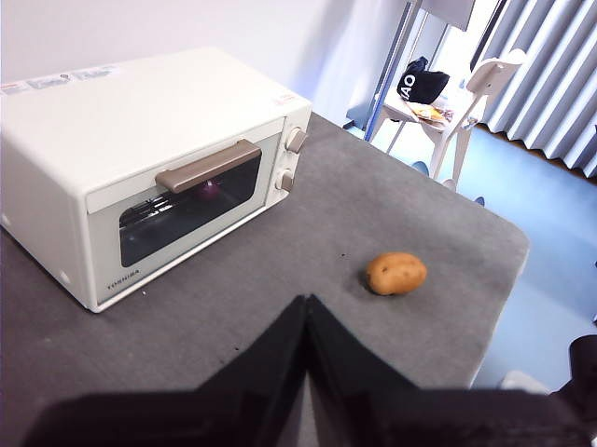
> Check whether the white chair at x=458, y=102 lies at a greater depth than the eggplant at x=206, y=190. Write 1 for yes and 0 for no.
1
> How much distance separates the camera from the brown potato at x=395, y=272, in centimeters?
61.1 cm from the camera.
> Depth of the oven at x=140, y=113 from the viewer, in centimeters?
I'd say 48.3 cm.
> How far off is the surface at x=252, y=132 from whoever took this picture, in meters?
Estimated at 0.529 m.
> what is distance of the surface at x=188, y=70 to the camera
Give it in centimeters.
59.2 cm from the camera.
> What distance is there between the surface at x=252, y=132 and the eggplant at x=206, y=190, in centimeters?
I get 9.2 cm.
